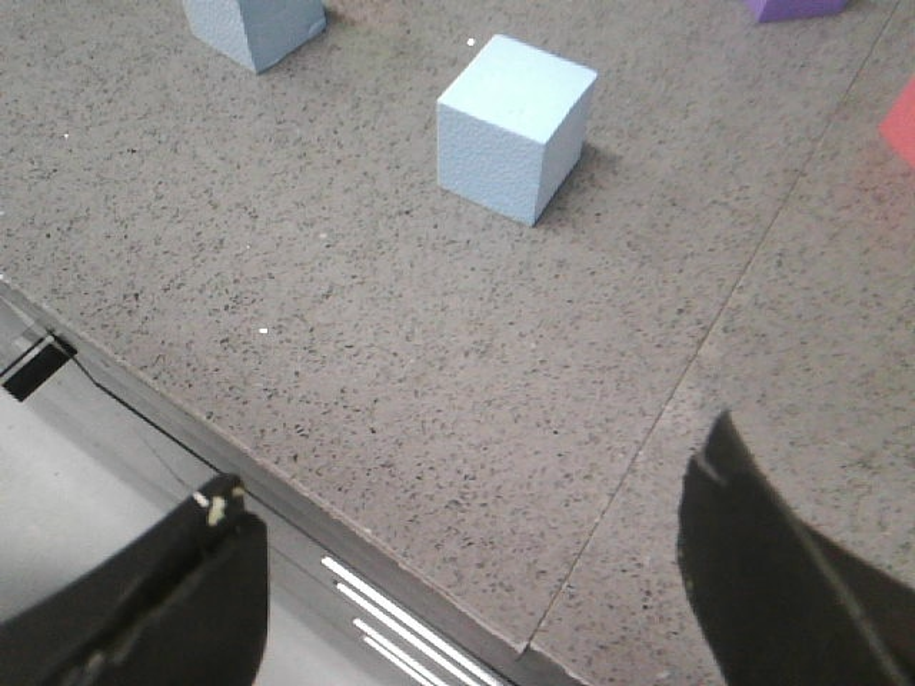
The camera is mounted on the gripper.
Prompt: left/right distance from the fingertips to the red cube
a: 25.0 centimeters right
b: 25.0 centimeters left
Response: a

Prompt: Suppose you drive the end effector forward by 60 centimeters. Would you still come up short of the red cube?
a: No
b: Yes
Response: a

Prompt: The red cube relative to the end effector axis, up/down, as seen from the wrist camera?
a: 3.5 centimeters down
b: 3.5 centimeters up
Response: b

